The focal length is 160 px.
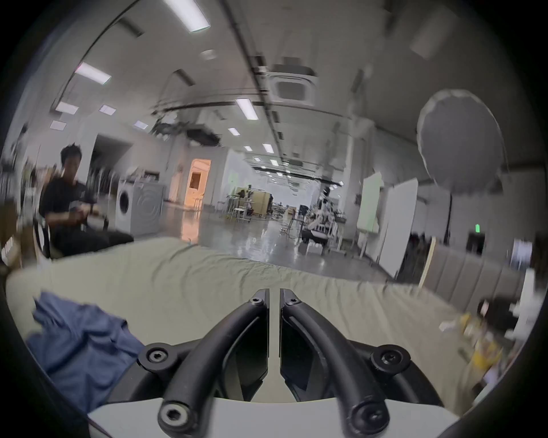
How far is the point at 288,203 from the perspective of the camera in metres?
7.529

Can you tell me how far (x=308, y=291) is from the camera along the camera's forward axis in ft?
2.317

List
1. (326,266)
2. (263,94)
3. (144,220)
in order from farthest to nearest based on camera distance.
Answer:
(263,94)
(326,266)
(144,220)

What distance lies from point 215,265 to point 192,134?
7139 millimetres

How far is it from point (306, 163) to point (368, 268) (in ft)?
19.701

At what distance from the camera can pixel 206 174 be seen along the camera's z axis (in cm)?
690.9

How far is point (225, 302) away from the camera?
500 mm

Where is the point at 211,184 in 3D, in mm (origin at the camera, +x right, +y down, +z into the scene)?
(-2823, -1611, 6883)

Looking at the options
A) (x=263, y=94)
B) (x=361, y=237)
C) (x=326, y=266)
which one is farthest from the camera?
(x=361, y=237)

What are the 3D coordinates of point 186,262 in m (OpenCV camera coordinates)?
(-0.435, 0.214, 0.715)

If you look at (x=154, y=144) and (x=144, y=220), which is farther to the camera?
(x=154, y=144)

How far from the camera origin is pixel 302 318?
2.80 inches

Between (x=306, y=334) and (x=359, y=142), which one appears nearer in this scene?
(x=306, y=334)

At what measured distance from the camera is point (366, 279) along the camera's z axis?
7.393 ft

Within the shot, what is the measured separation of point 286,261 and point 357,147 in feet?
17.956

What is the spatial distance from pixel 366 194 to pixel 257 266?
421.6 cm

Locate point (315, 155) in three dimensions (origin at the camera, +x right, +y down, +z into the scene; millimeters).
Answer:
(2055, -3179, 7484)

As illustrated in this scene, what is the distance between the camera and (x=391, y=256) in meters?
2.551

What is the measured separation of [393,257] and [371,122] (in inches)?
132.08

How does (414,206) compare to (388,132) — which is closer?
(414,206)

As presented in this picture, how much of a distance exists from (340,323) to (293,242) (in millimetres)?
3698

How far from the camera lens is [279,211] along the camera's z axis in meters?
7.478

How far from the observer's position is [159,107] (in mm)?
4407
